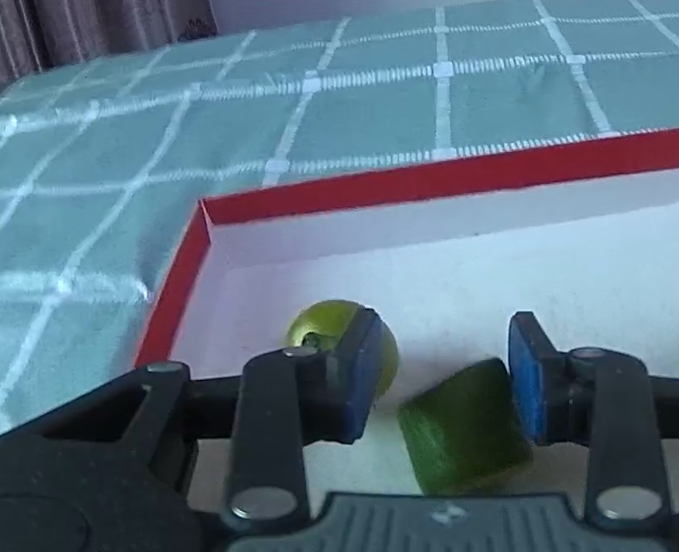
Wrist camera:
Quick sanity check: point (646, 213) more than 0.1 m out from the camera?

yes

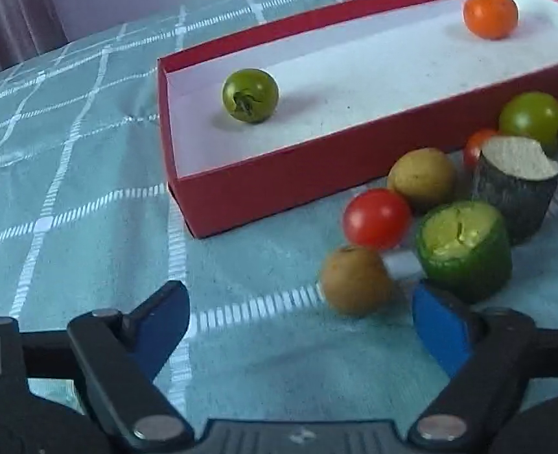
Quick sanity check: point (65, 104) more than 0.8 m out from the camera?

no

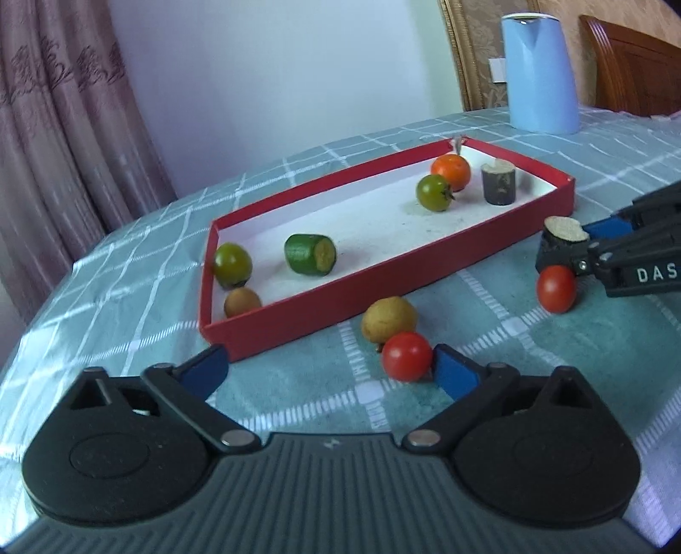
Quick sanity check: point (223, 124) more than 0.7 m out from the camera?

yes

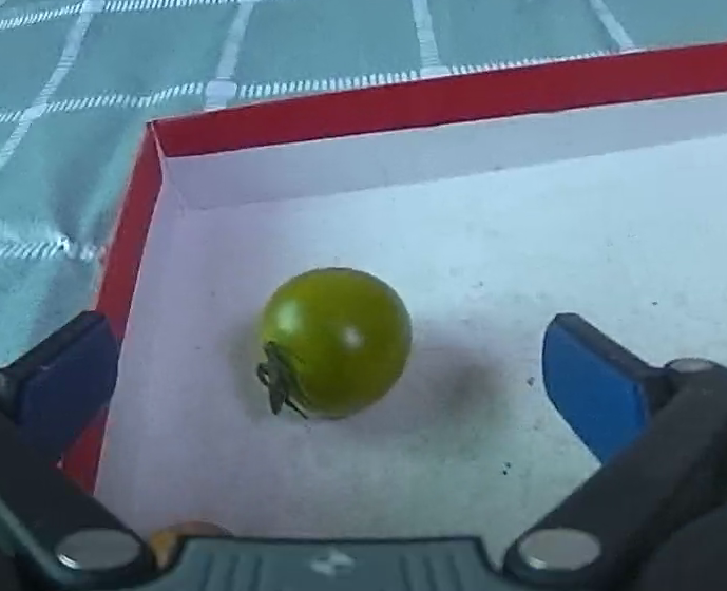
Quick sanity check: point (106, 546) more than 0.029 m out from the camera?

yes

